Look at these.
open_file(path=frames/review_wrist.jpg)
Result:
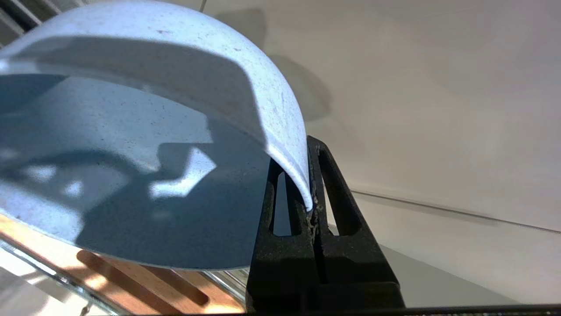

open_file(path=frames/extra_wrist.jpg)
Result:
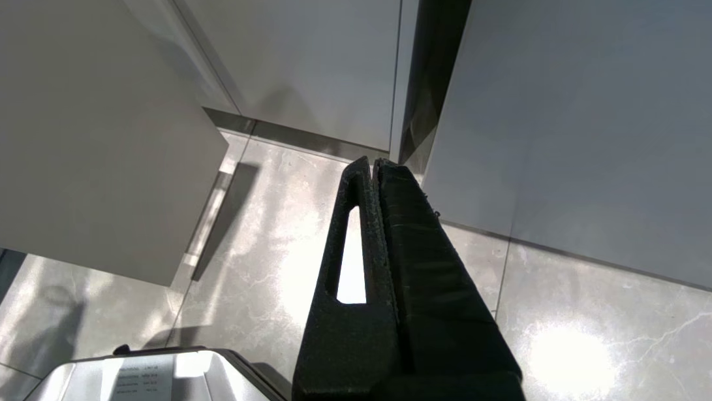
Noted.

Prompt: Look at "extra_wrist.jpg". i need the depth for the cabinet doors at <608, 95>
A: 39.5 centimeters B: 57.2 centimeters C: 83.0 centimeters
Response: A

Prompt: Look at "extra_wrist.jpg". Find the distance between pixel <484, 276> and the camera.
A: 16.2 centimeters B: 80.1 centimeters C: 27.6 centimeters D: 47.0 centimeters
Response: B

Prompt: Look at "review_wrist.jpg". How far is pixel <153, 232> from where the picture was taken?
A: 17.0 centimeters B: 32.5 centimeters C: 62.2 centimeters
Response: A

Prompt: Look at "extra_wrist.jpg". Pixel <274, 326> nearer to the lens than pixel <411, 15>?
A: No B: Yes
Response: A

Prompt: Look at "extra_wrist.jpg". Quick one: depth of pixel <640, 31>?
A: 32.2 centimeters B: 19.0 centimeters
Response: A

